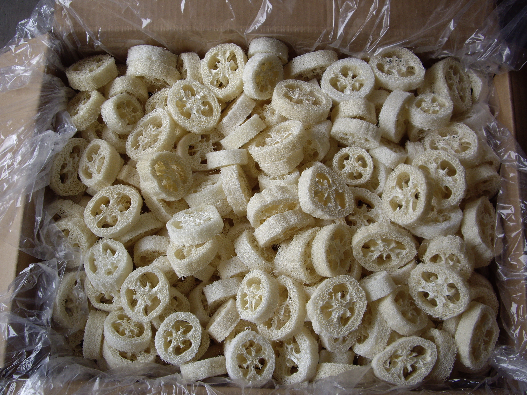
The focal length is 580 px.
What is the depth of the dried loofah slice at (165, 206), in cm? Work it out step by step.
Endpoints: (144, 199), (189, 207)
Real size ~ 5.7 cm
Size in pixels = sqrt((189 - 144)**2 + (207 - 199)**2) = 46 px
Distance = focal length * real size / size in pixels = 580 * 5.7 / 46 = 71.9 cm
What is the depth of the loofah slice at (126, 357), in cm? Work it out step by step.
Endpoints: (102, 354), (156, 354)
Real size ~ 6.3 cm
Size in pixels = 156 - 102 = 54 px
Distance = focal length * real size / size in pixels = 580 * 6.3 / 54 = 67.7 cm
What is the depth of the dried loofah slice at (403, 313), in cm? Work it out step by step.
Endpoints: (396, 286), (424, 327)
Real size ~ 5.8 cm
Size in pixels = sqrt((424 - 396)**2 + (327 - 286)**2) = 50 px
Distance = focal length * real size / size in pixels = 580 * 5.8 / 50 = 67.3 cm
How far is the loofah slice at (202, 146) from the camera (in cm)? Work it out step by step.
Endpoints: (176, 147), (223, 147)
Real size ~ 6.1 cm
Size in pixels = 223 - 176 = 47 px
Distance = focal length * real size / size in pixels = 580 * 6.1 / 47 = 75.3 cm
